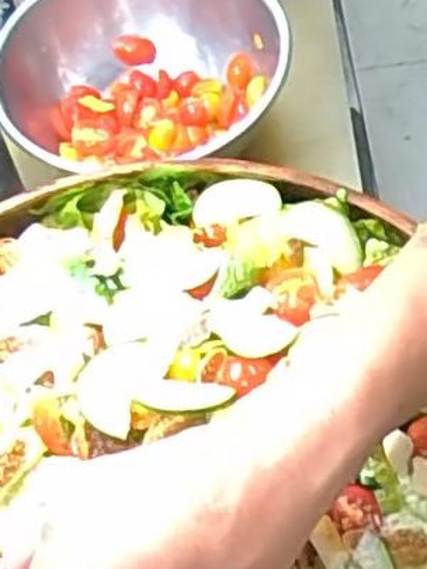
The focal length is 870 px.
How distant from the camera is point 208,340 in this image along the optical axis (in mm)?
422

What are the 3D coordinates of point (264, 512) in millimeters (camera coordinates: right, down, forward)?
(18, 78, 306)

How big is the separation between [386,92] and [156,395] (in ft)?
4.749

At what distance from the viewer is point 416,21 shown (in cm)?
183.7

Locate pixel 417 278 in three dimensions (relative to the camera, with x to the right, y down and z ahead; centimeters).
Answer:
(8.3, -0.2, 34.9)

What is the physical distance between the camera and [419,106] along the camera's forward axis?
1732 millimetres

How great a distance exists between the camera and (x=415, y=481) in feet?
1.253

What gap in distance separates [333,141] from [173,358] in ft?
0.881

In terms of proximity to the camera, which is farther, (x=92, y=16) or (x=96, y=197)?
(x=92, y=16)

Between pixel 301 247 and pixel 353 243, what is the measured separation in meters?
0.030

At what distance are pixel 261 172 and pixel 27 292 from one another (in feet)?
0.460

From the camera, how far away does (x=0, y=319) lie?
448 mm

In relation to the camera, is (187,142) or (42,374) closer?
(42,374)

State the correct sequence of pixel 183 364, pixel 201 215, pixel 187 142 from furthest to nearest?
pixel 187 142 > pixel 201 215 > pixel 183 364

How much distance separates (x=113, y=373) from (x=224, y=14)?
12.41 inches

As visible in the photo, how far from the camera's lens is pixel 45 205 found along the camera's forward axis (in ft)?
1.615

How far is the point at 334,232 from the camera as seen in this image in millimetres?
454

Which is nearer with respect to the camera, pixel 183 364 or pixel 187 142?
pixel 183 364

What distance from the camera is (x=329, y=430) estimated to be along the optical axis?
31.7 cm

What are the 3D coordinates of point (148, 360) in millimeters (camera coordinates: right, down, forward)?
(-31, 36, 421)

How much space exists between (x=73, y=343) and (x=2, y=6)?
0.392 meters

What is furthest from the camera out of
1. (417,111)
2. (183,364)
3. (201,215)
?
(417,111)

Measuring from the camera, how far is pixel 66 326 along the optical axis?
43.8 centimetres
